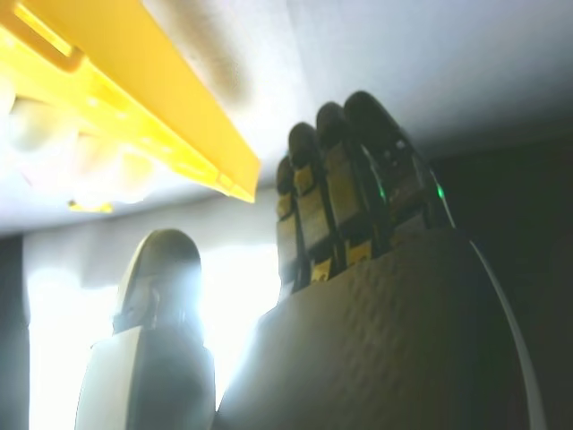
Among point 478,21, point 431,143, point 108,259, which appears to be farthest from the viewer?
point 108,259

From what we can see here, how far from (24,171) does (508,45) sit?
35.6 centimetres

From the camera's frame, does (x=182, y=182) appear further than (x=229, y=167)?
Yes

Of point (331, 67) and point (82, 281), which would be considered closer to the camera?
point (331, 67)

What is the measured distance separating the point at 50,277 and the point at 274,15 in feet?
1.801

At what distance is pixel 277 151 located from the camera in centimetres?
31.0

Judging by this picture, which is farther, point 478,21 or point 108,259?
point 108,259

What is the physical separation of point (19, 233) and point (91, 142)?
1.410 ft

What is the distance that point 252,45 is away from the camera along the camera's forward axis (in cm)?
17.2

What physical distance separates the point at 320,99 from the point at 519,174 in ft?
1.018

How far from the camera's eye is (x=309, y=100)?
0.762ft

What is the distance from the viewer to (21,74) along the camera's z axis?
13.9 cm

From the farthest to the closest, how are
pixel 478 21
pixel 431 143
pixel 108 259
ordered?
pixel 108 259 → pixel 431 143 → pixel 478 21

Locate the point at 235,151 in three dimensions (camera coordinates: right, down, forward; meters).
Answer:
(-0.049, -0.052, 0.210)

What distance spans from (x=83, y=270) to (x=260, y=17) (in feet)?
1.610

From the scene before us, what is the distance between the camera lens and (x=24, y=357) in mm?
473

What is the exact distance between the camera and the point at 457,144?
0.357 metres

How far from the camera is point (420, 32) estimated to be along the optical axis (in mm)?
184

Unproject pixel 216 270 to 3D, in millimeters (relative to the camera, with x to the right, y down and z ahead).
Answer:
(-131, 70, 435)

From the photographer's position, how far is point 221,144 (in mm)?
188

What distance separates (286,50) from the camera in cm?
18.0

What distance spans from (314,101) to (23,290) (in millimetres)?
578

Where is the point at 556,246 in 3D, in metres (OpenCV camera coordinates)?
(0.315, 0.029, 0.356)
